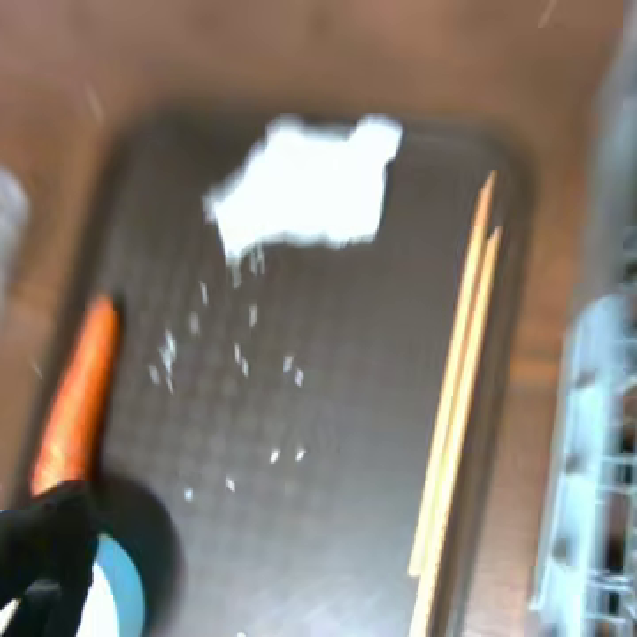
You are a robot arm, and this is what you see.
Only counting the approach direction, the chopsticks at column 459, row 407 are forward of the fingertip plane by 8 in.
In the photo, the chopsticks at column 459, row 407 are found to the right of the gripper.
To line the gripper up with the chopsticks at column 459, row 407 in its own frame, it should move 2 in to the right and 5 in down.
